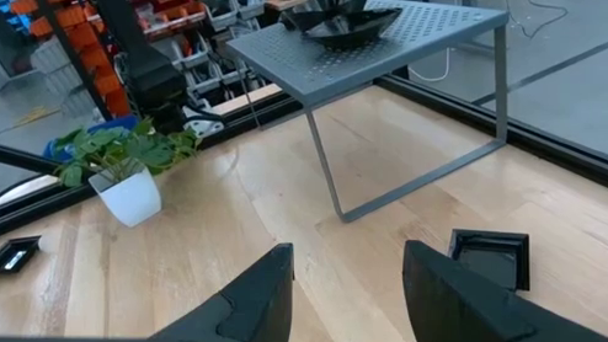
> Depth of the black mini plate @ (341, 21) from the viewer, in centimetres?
43.4
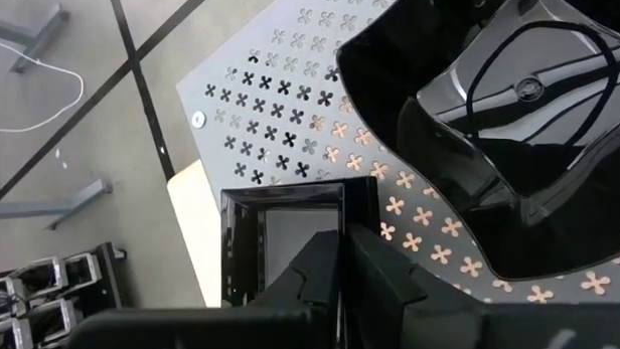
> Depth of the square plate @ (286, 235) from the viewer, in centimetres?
12.7
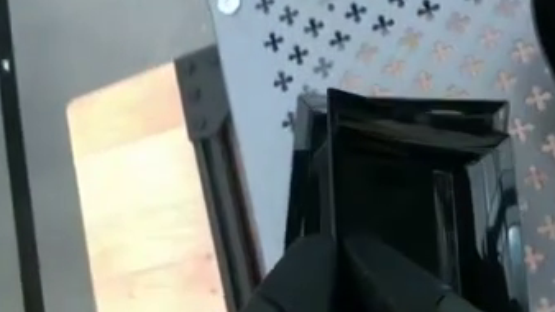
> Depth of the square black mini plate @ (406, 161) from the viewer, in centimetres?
13.1
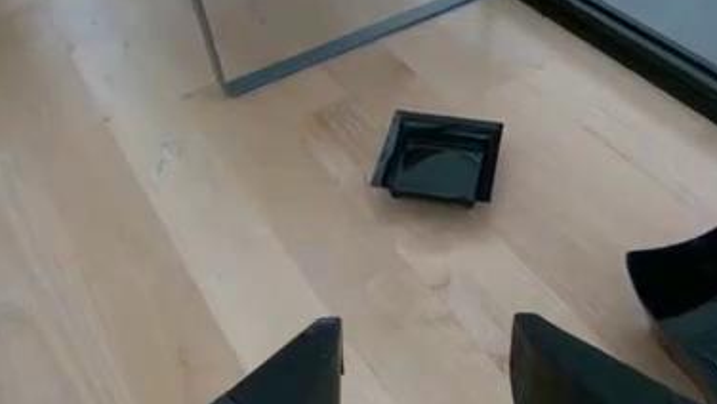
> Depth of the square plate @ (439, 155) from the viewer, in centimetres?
34.6
